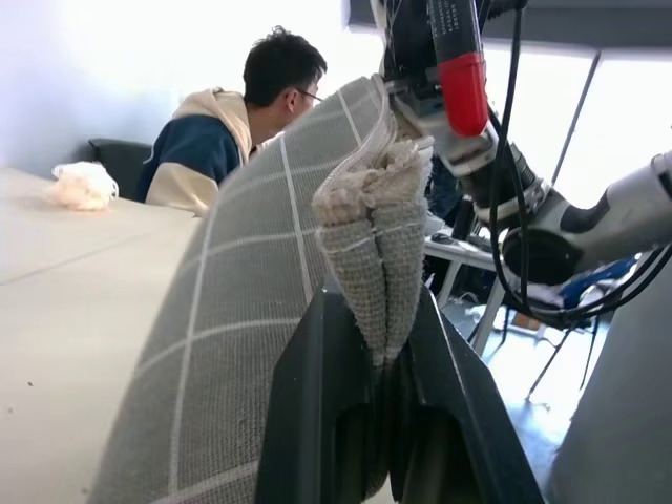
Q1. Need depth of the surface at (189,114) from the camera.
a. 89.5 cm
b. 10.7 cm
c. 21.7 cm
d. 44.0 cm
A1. a

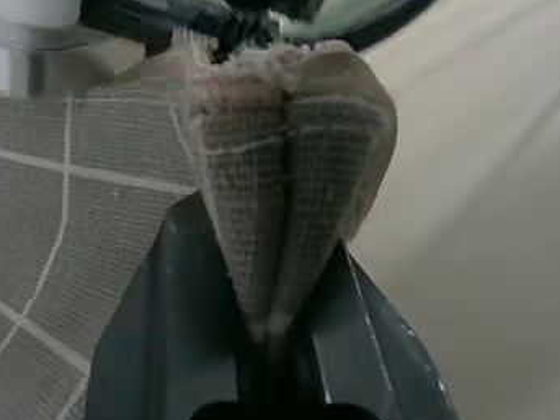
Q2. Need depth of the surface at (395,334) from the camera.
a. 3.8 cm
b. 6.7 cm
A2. b

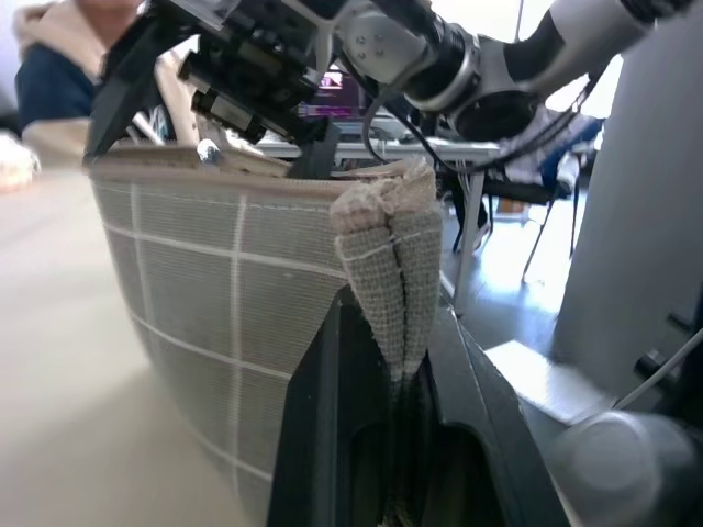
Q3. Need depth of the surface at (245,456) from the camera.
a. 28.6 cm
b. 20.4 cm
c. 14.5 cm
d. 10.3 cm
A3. c

